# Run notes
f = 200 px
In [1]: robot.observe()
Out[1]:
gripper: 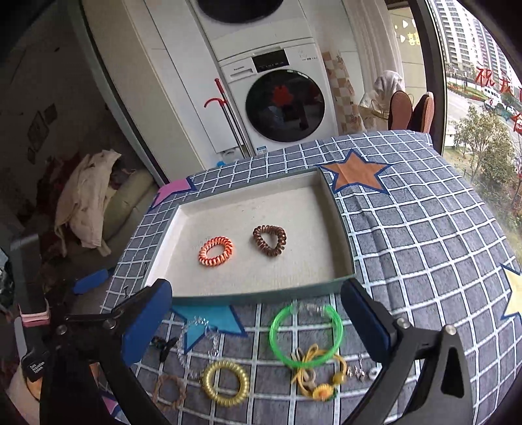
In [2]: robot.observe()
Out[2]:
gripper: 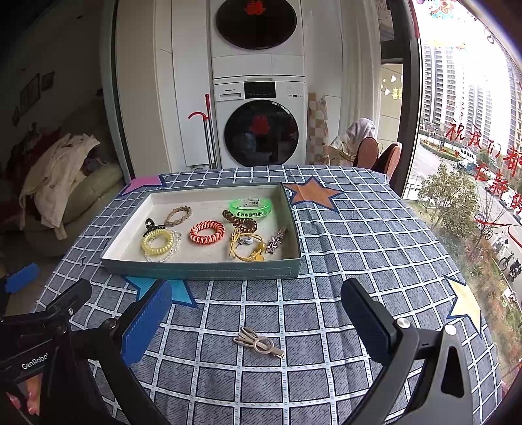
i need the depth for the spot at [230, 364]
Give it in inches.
approx. 6 in
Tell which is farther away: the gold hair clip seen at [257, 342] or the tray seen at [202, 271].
the tray
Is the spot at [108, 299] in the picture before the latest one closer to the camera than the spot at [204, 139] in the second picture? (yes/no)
yes
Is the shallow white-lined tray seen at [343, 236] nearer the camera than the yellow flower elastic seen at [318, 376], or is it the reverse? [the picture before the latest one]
the yellow flower elastic
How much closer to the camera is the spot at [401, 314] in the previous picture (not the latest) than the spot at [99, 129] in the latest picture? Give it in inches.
30 in
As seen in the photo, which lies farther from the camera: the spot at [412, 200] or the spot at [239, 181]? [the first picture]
the spot at [239, 181]
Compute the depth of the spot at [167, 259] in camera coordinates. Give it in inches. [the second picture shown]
approx. 11 in
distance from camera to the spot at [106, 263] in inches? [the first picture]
approx. 43 in
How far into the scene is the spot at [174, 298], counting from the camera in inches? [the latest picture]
approx. 9 in
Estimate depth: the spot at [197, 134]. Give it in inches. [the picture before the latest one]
approx. 44 in
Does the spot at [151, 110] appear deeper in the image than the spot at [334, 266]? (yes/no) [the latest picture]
yes
